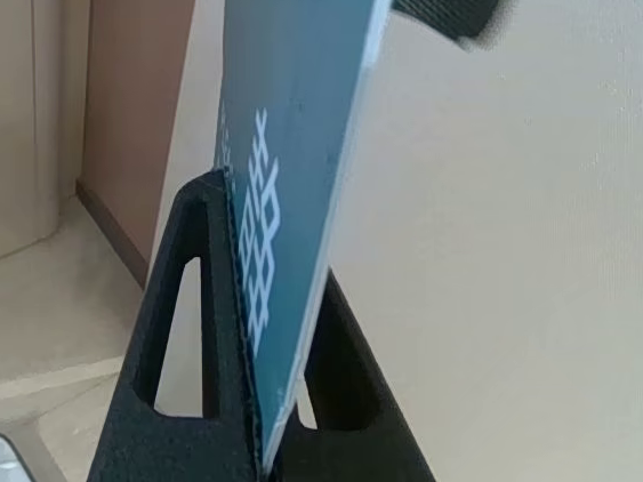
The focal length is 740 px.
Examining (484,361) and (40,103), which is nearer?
(484,361)

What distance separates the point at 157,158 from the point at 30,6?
0.747 feet

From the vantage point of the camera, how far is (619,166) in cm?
36.5

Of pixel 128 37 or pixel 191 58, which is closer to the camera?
pixel 191 58

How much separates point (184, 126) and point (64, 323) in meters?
0.47

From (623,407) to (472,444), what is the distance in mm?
131

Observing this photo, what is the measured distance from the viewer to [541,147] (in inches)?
15.33

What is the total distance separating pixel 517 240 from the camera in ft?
1.40

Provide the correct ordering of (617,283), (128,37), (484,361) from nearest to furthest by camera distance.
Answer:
(617,283) < (484,361) < (128,37)

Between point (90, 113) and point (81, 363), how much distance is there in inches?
13.30

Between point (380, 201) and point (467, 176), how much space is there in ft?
0.24

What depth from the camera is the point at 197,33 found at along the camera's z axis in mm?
534

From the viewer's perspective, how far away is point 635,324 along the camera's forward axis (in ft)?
1.31

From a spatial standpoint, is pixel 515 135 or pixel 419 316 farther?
pixel 419 316

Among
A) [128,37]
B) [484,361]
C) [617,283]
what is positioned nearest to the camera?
[617,283]

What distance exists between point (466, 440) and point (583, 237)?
0.20 m

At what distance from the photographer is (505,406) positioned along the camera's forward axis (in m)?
0.49

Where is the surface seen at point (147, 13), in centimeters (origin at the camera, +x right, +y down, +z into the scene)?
(-18.6, -24.6, 77.3)

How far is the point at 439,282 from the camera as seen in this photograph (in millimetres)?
486

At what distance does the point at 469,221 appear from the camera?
444 mm

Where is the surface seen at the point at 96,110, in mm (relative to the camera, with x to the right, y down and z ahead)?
(-298, -175, 948)

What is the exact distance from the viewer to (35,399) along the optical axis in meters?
0.88

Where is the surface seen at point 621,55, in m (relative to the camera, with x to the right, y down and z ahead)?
(0.122, -0.078, 0.341)
